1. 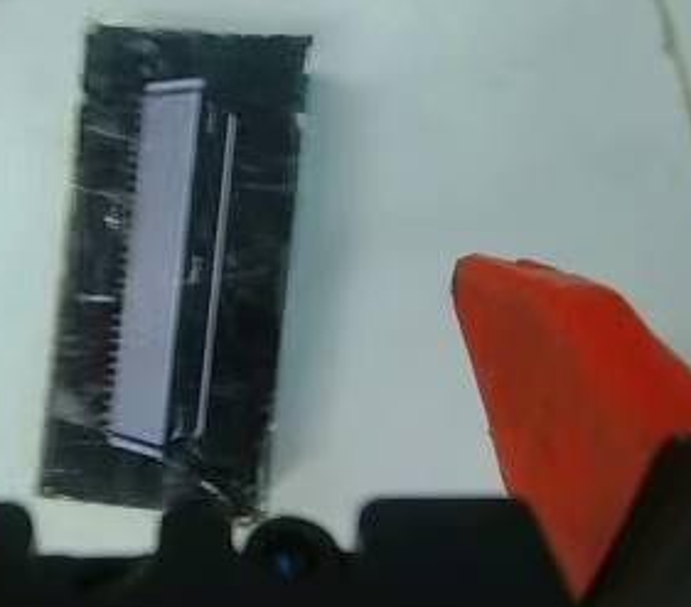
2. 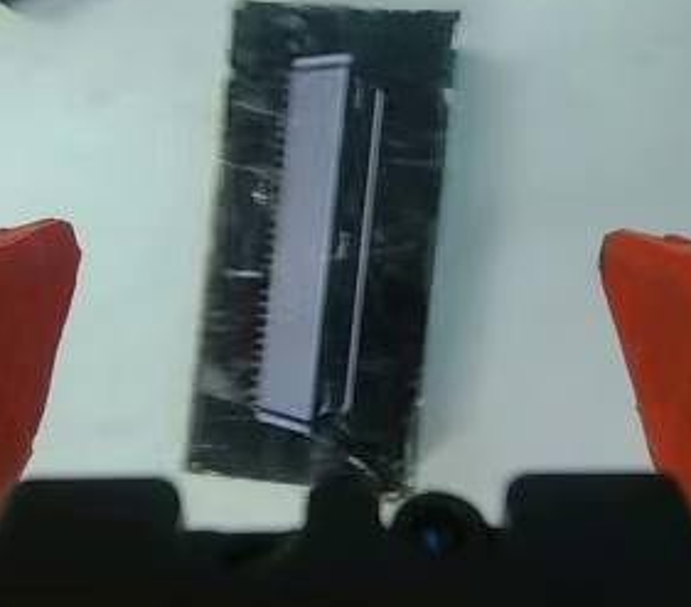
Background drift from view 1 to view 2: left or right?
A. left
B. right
B. right
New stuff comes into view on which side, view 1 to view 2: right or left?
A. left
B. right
A. left
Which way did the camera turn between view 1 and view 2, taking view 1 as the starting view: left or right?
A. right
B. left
B. left
